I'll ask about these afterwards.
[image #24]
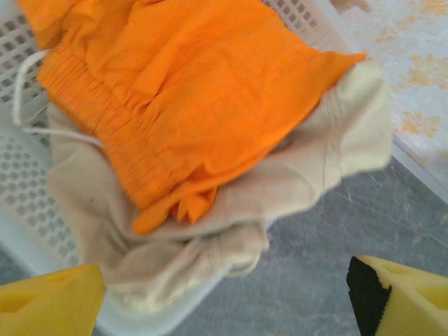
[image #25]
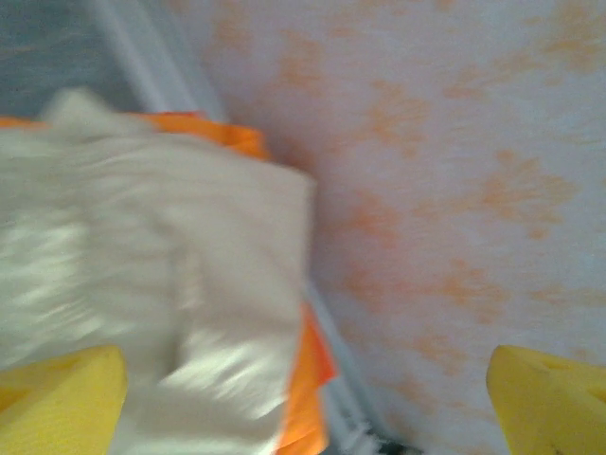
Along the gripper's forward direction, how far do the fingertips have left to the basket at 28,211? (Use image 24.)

4 inches

